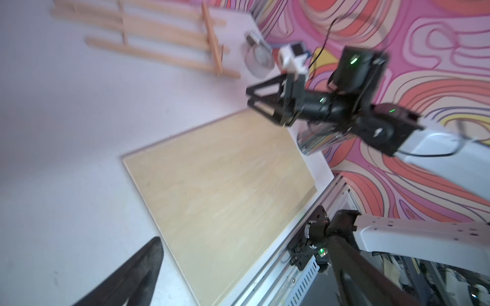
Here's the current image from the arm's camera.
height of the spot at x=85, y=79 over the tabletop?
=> 0.0 centimeters
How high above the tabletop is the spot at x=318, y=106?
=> 22.5 centimeters
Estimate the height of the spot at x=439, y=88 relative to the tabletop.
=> 34.0 centimeters
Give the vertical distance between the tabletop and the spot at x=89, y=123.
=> 0.0 centimeters
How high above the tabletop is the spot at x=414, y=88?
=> 30.1 centimeters
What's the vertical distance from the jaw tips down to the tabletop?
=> 28.5 centimeters
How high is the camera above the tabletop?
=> 37.6 centimeters
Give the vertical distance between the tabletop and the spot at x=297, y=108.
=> 21.0 centimeters
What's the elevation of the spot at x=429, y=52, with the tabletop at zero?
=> 35.5 centimeters
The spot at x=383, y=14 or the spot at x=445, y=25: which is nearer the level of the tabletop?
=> the spot at x=383, y=14
